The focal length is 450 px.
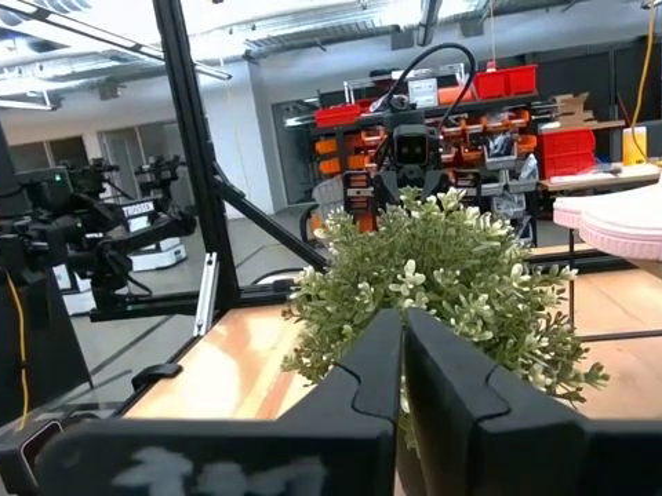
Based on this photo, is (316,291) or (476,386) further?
(316,291)

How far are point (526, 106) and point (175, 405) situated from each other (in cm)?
202.9

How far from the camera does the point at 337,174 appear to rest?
9.037 ft

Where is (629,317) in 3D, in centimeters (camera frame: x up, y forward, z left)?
(-8.7, 52.9, -37.2)

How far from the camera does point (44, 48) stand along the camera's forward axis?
4442 millimetres

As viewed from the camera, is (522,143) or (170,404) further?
(522,143)

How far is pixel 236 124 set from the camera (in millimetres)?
4907

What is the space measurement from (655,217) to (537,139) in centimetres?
199.9

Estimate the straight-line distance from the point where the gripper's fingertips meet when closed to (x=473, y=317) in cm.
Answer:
11.7

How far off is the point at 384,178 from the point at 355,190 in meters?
0.05

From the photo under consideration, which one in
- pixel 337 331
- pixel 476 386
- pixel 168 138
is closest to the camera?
pixel 476 386

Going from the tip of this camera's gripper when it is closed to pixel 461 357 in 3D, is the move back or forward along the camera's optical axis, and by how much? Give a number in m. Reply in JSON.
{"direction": "back", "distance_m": 0.033}

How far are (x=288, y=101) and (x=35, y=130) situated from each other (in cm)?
260.4

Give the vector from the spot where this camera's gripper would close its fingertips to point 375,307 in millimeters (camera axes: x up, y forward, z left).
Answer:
(-14, 137, -8)

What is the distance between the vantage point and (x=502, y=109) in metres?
2.02

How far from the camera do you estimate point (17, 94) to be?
4.66m

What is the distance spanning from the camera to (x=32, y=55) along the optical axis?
4.42 metres

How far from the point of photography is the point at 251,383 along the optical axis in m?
0.52

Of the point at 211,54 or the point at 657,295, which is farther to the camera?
the point at 211,54

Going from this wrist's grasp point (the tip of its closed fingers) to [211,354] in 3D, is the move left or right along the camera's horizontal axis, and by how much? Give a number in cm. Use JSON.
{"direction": "left", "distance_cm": 17.8}

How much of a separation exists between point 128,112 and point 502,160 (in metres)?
3.96

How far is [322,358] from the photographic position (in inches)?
10.47

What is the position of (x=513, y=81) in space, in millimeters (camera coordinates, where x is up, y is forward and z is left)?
(763, 1993, -840)

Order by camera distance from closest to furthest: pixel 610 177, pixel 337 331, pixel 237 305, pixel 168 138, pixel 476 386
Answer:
pixel 476 386
pixel 337 331
pixel 237 305
pixel 610 177
pixel 168 138

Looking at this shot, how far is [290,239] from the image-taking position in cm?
74.8

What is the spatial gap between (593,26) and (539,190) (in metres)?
3.12

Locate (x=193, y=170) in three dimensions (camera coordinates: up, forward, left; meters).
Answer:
(0.127, 0.738, 0.222)
